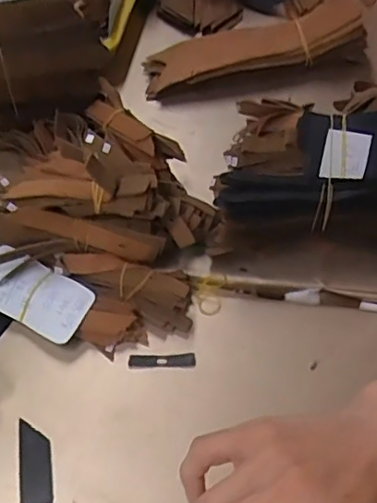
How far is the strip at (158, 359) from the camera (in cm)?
47.5
